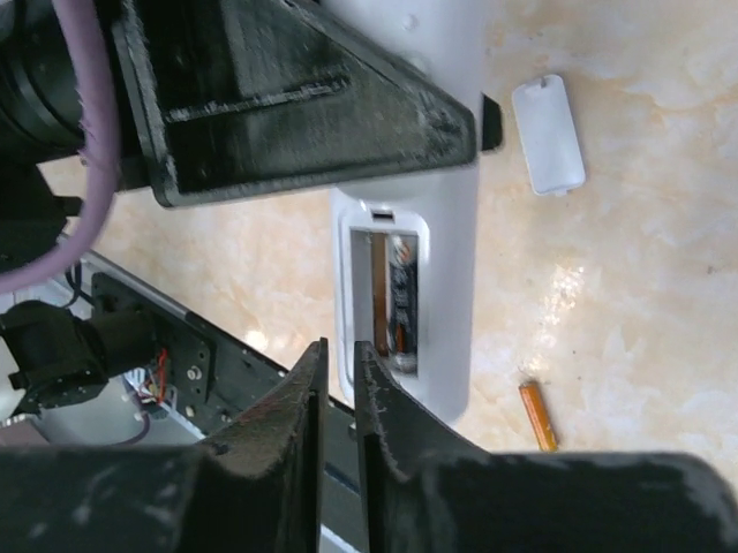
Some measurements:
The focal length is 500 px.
The estimated depth of the orange battery near 532,396 from the camera is 30.1 cm.
The estimated length of the small white battery cover near 546,126 is 6.3 cm.
